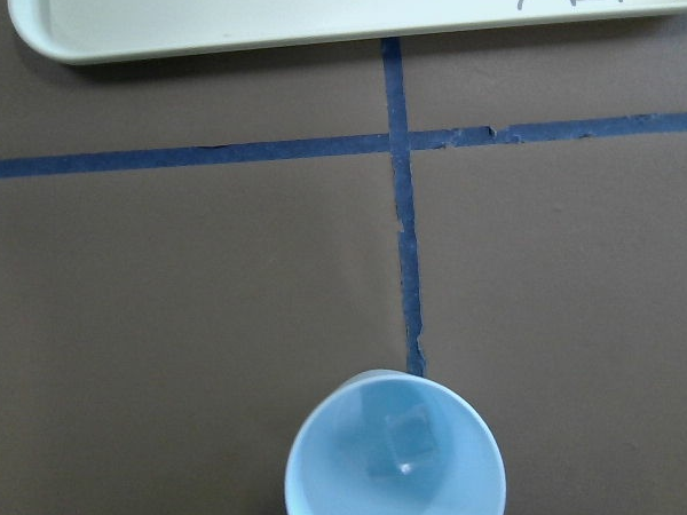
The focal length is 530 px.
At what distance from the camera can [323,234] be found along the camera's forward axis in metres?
0.27

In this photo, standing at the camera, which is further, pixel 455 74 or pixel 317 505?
pixel 455 74

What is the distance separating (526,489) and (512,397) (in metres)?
0.05

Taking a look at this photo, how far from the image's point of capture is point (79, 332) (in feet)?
0.89

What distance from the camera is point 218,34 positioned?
27.8 centimetres

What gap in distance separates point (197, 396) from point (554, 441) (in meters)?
0.18

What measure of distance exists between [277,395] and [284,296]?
50 millimetres

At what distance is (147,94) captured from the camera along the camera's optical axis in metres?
0.28

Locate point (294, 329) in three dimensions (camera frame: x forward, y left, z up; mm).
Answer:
(270, 25, -36)

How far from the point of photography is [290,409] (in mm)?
267

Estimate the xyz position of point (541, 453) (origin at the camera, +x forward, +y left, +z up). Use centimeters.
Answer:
(26.4, -9.9, -9.9)

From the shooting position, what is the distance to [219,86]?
0.911 ft

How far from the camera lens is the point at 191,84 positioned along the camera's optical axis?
27.8cm

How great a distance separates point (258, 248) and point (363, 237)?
5.4 cm

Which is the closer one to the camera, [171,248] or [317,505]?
[317,505]

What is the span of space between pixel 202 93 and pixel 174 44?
0.089 ft

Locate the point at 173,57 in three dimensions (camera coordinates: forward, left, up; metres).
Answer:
(0.279, 0.089, 0.105)

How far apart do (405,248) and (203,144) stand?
0.387 ft

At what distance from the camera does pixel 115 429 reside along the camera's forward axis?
0.27 m

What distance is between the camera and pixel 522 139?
27.5cm

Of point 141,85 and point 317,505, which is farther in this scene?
point 141,85
